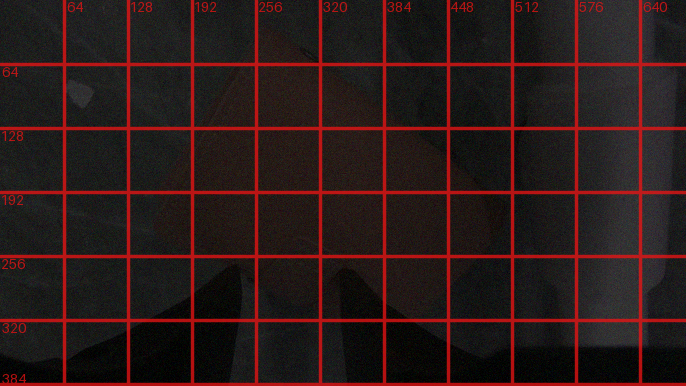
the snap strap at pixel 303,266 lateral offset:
5 mm right.
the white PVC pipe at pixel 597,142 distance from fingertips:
101 mm.
